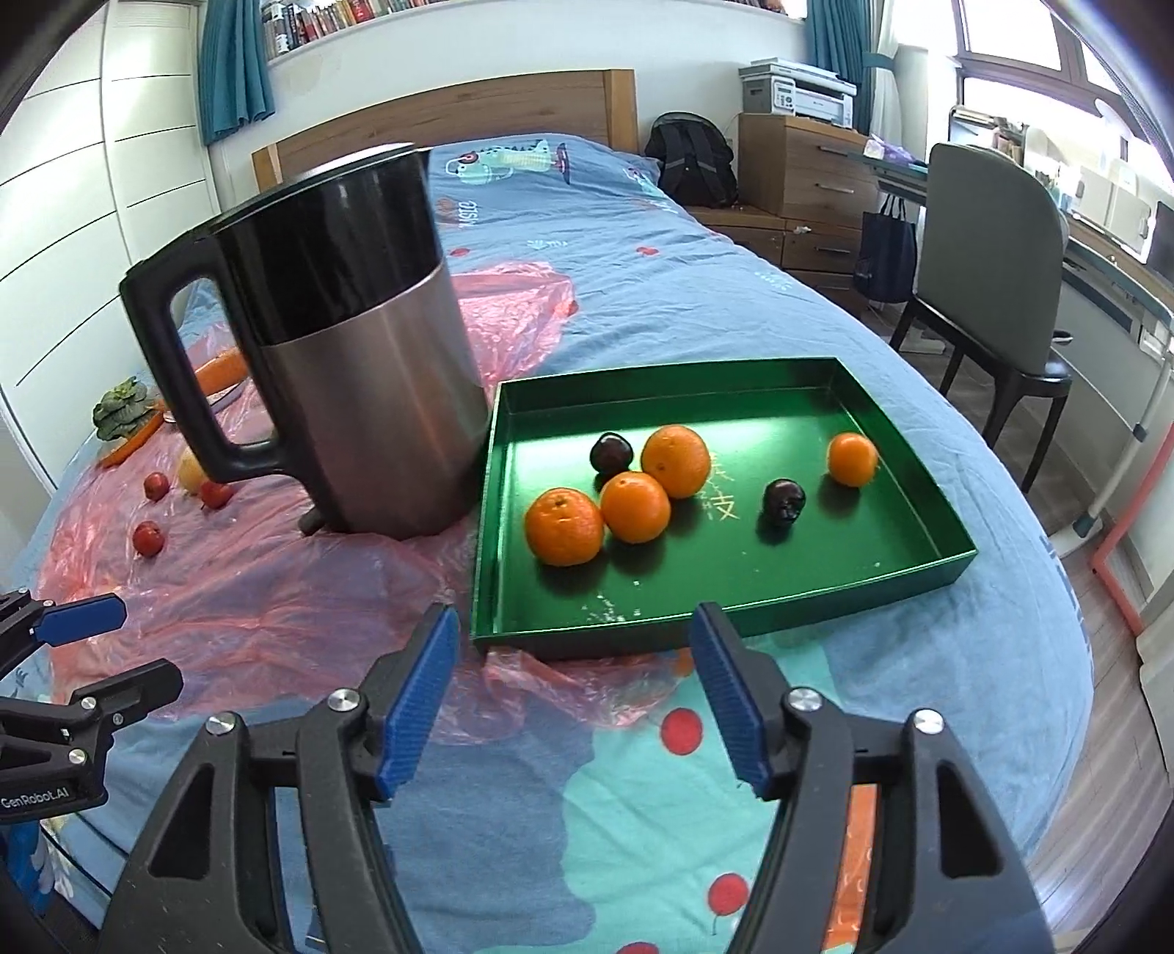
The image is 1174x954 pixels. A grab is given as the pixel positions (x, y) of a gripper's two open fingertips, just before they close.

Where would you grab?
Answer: [[813, 447], [881, 498]]

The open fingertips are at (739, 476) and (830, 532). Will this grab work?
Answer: Yes

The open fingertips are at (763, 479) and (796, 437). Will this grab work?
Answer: No

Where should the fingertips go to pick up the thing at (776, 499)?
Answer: [[752, 527], [809, 497]]

